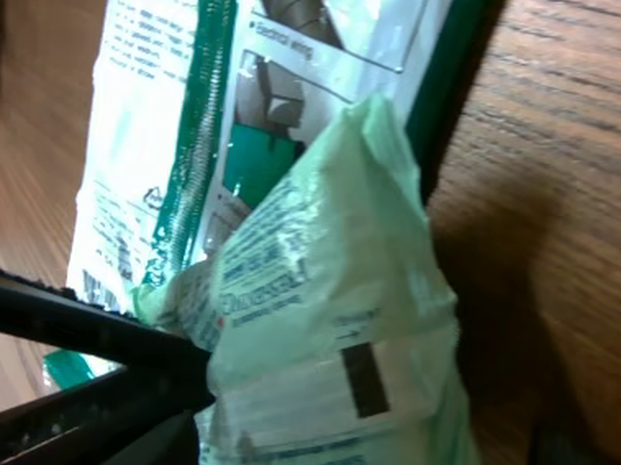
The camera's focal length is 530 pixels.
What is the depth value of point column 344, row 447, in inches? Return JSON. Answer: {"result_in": 3.5}
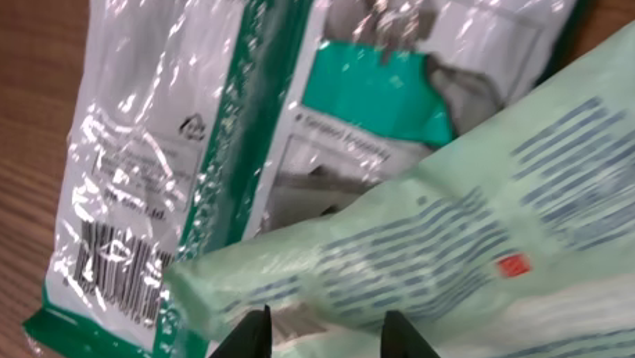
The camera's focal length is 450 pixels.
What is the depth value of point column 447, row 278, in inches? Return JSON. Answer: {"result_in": 4.2}
